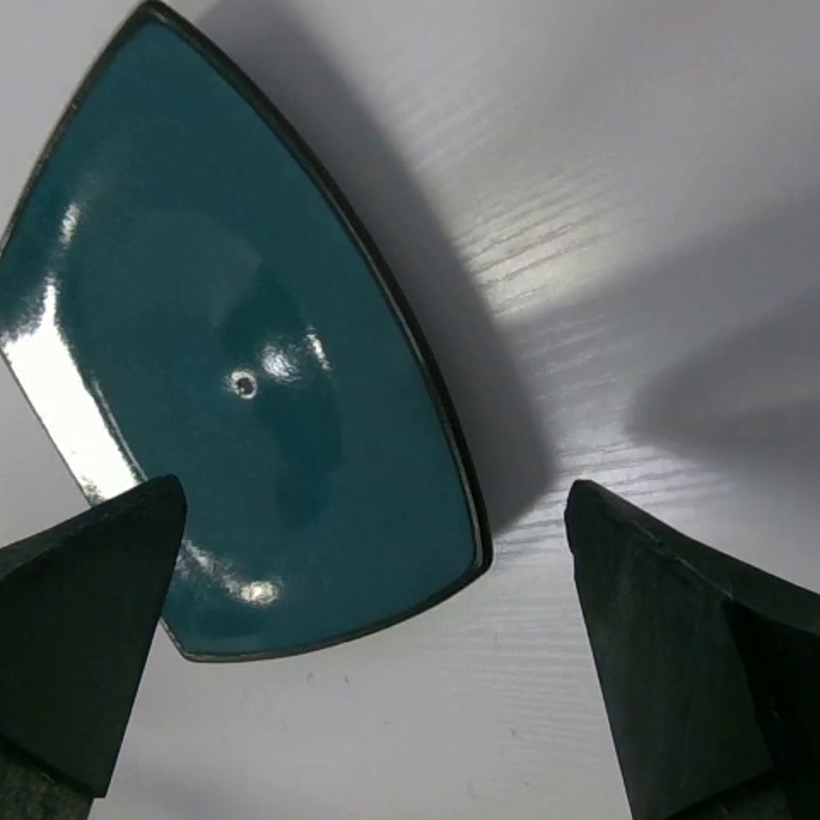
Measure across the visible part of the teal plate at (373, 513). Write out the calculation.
True size ≈ 17.0 cm
Opposite edges: (70, 101), (381, 628)
Size in the image = √((381 − 70)² + (628 − 101)²) = 612 px
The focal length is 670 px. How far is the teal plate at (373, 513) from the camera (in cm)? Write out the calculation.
Distance = focal length × true size / size in the image = 670 × 17.0 / 612 = 18.6 cm
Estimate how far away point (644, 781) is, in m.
0.101
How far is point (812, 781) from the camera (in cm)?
6.3
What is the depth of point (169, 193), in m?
0.182
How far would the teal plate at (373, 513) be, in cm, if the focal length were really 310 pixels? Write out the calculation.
Distance = focal length × true size / size in the image = 310 × 17.0 / 612 = 8.6 cm
